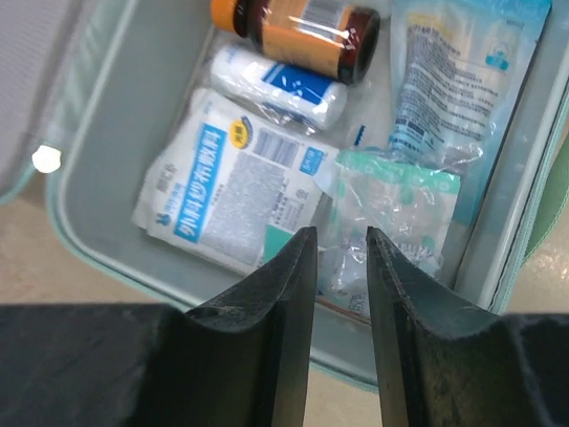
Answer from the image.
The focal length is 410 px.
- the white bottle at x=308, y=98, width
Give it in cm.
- 2.7 cm.
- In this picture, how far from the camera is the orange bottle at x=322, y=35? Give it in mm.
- 228 mm.
